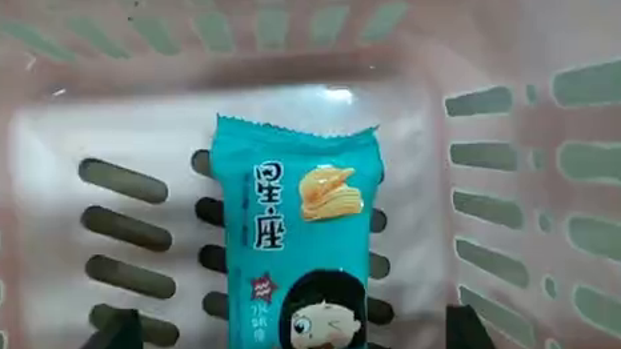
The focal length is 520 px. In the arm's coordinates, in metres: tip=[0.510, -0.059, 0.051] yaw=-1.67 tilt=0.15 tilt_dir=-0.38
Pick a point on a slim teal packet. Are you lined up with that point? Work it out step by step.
Slim teal packet: at (296, 289)
Where the gripper would land: (299, 304)
Error right in the picture ~ 0.000 m
Error up in the picture ~ 0.005 m
Picture right, in the arm's axes = (cos(yaw), sin(yaw)) = (cos(-1.67), sin(-1.67)) = (-0.099, -0.995)
Picture up, in the arm's axes = (-sin(yaw), cos(yaw)) = (0.995, -0.099)
Move = error right * picture right + error up * picture up = 0.000 * (-0.099, -0.995) + 0.005 * (0.995, -0.099) = (0.005, 0.000) m
New position = tip + move = (0.510, -0.059) + (0.005, 0.000) = (0.515, -0.059) m
Distance to move = sqrt(0.005**2 + 0.000**2) = 0.005 m
Lined up (within 0.02 m)? 0.005 < 0.02, so yes
